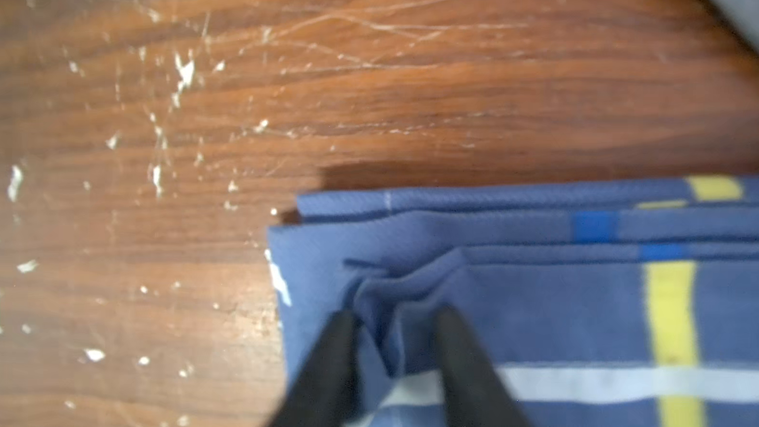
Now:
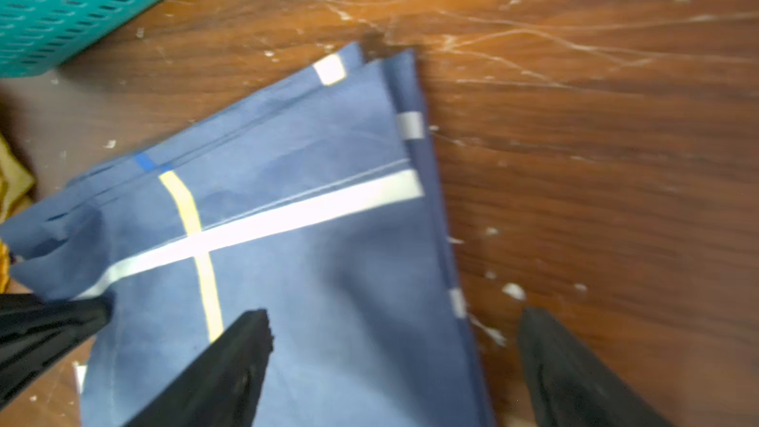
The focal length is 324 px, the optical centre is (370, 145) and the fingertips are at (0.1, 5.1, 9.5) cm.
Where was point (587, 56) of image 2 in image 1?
[389, 35]
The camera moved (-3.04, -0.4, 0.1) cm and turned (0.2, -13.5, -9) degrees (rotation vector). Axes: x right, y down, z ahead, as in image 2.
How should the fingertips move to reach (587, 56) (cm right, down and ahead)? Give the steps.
Same point in image 1: (389, 35)
Lens distortion: small
Without the rotation = (389, 35) rotated by (-0.2, 13.5, 9) degrees = (486, 42)
Shift in x = 486 − 587 = -101 px
Pixels from centre = 486 − 370 = 116 px
Depth = (focal length × move right − pixels from centre × move ahead) / shift = (324 × (-3.04) − 116 × 0.1) / (-101) = (-984.96 − 11.6) / (-101) = -996.56 / (-101) = 9.9 cm
Right of the camera ≈ 6.6 cm
Down from the camera ≈ -2.5 cm
Offset = (right, down, depth) − fingertips = (6.6, -2.5, 9.9) − (0.1, 5.1, 9.5) = (6.5, -7.6, 0.4) cm
Would closing now pinch that exact spot? no
